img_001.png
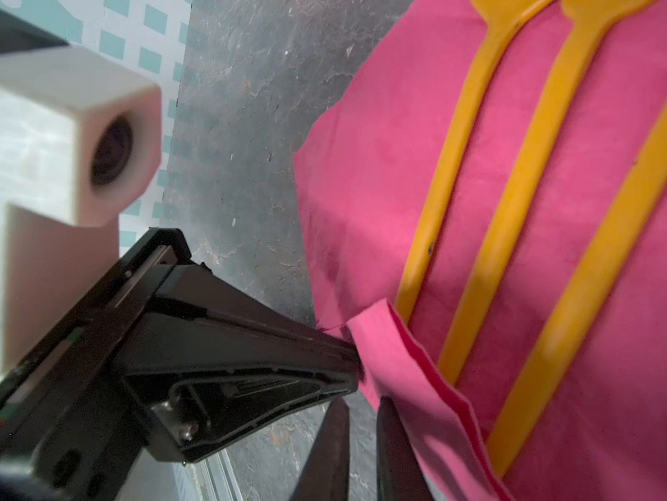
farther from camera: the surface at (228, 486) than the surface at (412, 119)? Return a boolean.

true

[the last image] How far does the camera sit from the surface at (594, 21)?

about 2.7 inches

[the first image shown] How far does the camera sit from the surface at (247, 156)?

about 10.3 inches

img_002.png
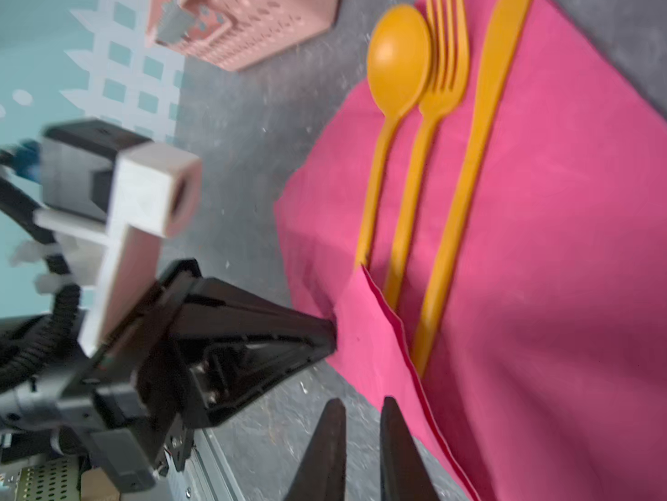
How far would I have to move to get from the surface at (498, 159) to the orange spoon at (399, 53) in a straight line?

about 2.6 inches

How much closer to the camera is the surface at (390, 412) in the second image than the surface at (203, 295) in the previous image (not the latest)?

1.5 inches

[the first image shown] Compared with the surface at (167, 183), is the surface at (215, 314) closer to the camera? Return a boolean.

true

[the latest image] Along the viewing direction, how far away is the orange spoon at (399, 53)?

about 5.4 inches

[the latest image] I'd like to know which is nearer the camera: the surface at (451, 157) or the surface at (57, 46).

the surface at (451, 157)

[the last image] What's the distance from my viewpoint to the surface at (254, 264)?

about 11.0 inches

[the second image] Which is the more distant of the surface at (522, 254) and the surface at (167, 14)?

the surface at (167, 14)

